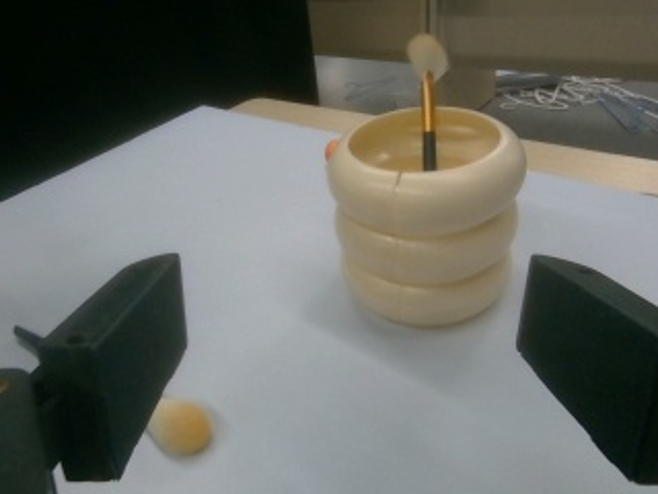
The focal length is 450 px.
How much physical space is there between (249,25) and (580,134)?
4.463ft

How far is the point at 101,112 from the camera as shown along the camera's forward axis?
836mm

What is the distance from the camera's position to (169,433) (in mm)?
214

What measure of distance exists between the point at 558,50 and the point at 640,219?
1.325 metres

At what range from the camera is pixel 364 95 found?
7.743ft

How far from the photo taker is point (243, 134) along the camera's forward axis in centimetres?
52.6

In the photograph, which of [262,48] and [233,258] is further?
[262,48]

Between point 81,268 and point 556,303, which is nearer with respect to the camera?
point 556,303

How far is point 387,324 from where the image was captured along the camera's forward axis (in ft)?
0.885

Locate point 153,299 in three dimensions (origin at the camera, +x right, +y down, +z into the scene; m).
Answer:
(-0.032, 0.010, 0.081)

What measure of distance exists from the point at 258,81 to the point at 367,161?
1024mm

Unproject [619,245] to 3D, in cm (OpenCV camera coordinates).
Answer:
(19.0, -0.1, 29.9)

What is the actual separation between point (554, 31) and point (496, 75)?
3.098 feet

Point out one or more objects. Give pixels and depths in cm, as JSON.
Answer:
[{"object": "ringed cup", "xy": [428, 210], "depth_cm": 20.7}]

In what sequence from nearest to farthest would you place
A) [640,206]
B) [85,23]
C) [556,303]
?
[556,303] < [640,206] < [85,23]

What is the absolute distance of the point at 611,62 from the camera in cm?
134.6

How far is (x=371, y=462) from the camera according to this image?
0.675 ft

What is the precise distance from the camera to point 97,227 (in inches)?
15.74
